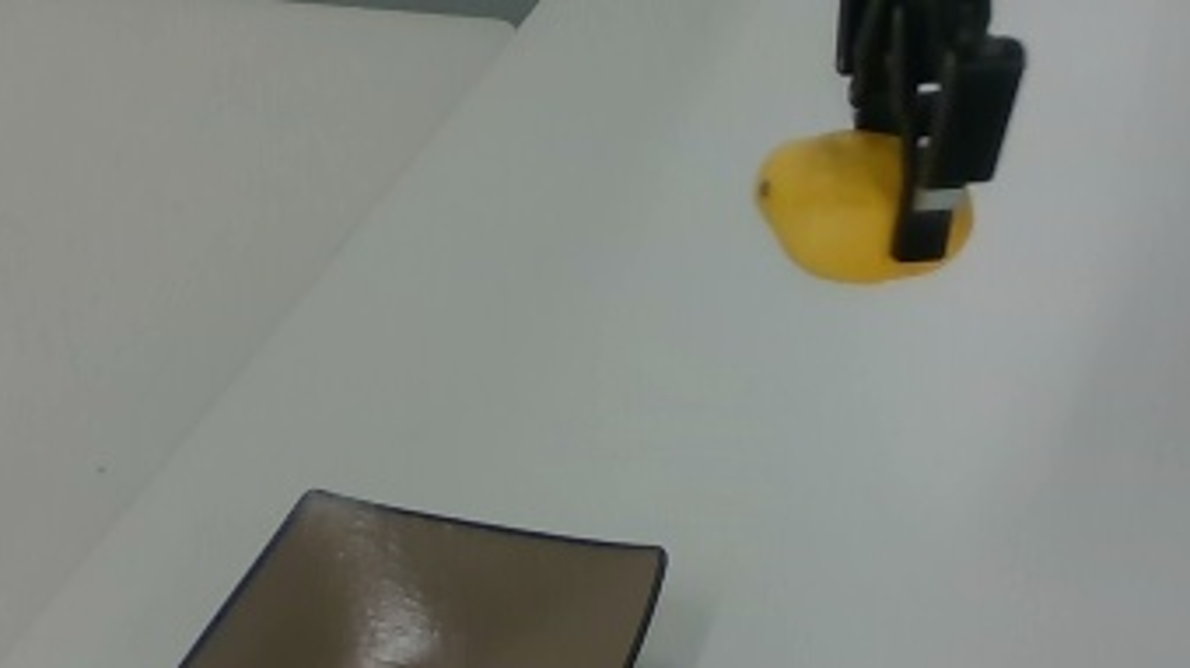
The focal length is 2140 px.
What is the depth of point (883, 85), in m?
0.90
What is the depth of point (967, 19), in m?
0.80
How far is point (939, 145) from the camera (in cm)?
80.9
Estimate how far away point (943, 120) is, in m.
0.80
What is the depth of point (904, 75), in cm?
82.7
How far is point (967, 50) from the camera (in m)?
0.78
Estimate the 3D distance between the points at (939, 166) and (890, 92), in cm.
9.4
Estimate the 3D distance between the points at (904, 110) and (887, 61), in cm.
5.6
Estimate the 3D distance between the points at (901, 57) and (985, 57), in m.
0.05
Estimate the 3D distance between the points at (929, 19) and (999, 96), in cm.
4.4
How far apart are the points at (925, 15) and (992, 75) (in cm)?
4.4
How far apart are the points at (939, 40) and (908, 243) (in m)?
0.09
